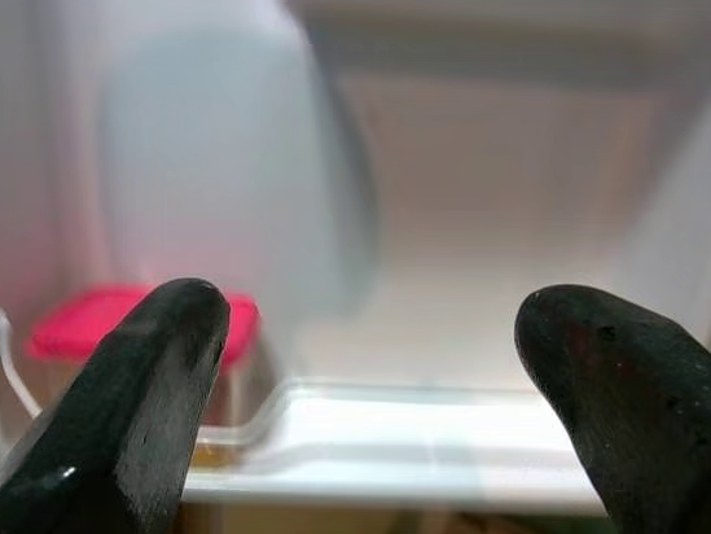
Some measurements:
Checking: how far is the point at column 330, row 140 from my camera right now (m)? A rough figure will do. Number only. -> 0.24
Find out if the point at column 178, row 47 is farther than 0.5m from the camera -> No.
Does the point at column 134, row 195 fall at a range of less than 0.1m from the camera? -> No.
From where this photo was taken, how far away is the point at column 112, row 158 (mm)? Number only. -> 237
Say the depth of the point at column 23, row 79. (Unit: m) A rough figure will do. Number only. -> 0.21
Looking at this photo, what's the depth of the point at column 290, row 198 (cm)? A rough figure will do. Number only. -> 25
